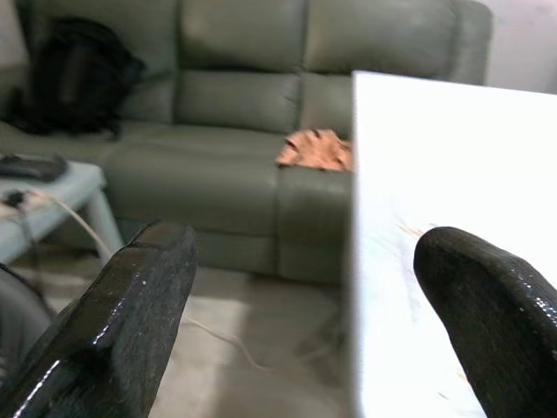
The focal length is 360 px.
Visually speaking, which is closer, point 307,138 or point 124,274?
point 124,274

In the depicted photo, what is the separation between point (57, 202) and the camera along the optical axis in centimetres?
82.6

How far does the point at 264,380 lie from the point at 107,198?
689mm

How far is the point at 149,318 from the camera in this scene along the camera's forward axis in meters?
0.07

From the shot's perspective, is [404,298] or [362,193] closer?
[404,298]

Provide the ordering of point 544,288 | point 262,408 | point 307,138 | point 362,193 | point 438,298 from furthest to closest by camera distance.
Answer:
1. point 307,138
2. point 262,408
3. point 362,193
4. point 438,298
5. point 544,288

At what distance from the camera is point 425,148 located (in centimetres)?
45.5

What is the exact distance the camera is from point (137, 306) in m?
0.06

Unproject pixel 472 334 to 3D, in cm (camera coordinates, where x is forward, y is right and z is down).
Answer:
(7.6, 4.2, 2.7)

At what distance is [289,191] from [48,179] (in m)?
0.60

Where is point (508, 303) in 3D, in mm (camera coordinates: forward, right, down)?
(65, 43, 18)

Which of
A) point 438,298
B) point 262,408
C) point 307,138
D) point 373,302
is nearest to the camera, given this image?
point 438,298

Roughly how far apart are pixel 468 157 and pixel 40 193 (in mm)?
875

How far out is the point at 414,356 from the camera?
0.19 meters

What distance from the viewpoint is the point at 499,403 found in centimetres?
6.8

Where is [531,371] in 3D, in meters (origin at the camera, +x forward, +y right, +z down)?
(0.060, 0.043, 0.028)

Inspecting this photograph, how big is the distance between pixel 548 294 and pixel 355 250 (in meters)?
0.20

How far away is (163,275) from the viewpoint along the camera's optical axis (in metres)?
0.08

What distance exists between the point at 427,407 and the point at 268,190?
2.751ft

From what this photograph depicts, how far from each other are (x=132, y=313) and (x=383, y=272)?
0.689ft

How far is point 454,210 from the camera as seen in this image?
32.5 cm

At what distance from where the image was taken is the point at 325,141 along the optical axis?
3.766 ft
